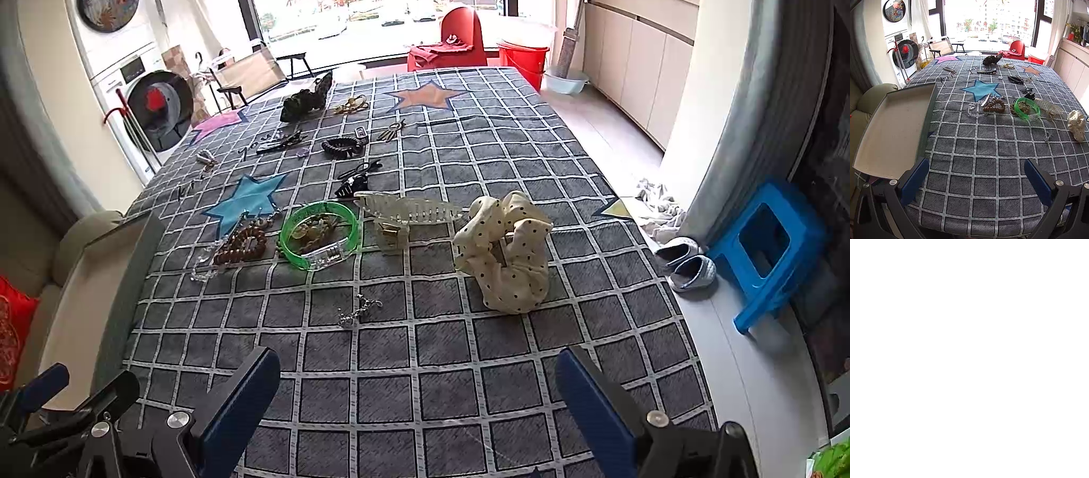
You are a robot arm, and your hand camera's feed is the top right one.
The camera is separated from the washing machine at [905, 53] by 1.35 m.
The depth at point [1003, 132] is 0.24 m.
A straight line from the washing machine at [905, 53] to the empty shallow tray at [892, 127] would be 1.72 m long.
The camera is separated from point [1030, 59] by 1.57 m.
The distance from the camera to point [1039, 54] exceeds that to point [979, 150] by 1.29 m.
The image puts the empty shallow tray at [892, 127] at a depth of 0.26 m.
